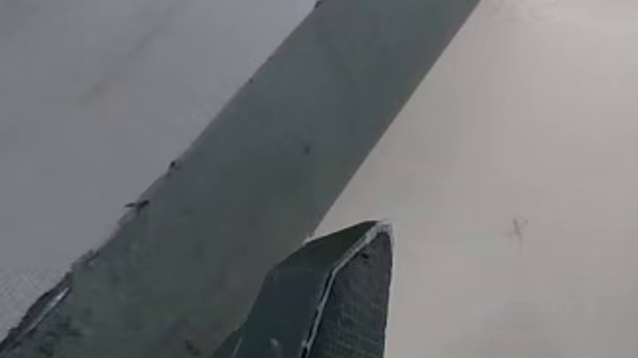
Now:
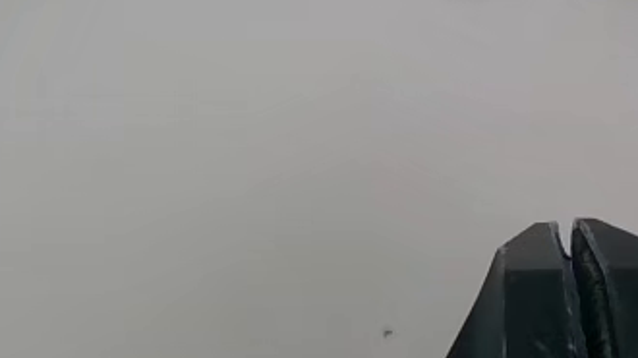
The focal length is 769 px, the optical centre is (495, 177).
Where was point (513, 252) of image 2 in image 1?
on the gripper
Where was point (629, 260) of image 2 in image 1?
on the gripper
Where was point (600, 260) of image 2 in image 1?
on the gripper
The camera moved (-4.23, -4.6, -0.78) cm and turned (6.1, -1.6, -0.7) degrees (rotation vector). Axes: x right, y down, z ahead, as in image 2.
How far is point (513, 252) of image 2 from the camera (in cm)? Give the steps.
In image 1: it moves with the camera, so can't triangulate
Depth ≈ 8.4 cm
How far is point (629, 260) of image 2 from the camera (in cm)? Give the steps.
In image 1: it moves with the camera, so can't triangulate
Depth ≈ 7.9 cm
